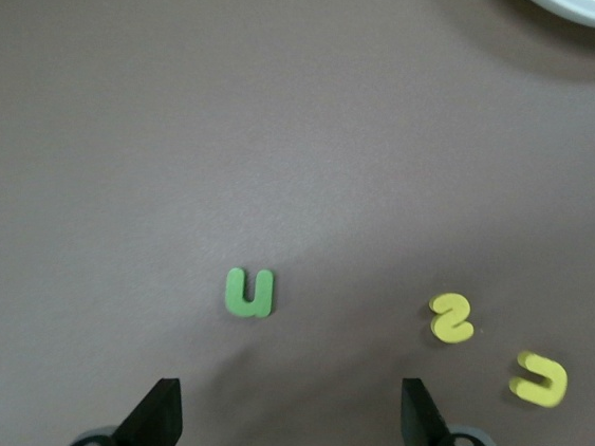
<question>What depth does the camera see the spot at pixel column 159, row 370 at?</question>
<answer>The depth is 0.211 metres.</answer>
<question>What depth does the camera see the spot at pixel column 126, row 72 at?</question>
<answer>The depth is 0.227 metres.</answer>
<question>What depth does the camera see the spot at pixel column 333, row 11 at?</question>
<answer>The depth is 0.228 metres.</answer>
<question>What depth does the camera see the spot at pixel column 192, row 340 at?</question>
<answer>The depth is 0.212 metres.</answer>
